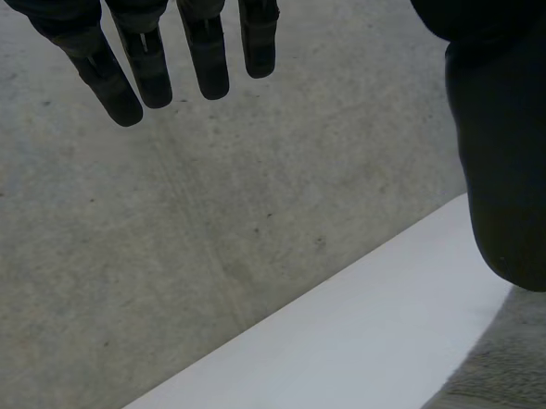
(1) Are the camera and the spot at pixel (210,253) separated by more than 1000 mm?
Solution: No
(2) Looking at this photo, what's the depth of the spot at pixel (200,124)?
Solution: The camera is 672 mm from the spot at pixel (200,124).
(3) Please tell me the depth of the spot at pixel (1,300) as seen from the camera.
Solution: The depth is 514 mm.
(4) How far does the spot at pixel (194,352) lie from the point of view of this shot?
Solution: It's about 611 mm away.
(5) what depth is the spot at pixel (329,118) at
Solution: About 788 mm from the camera.
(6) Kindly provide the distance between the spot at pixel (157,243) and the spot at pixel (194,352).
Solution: They're about 195 mm apart.
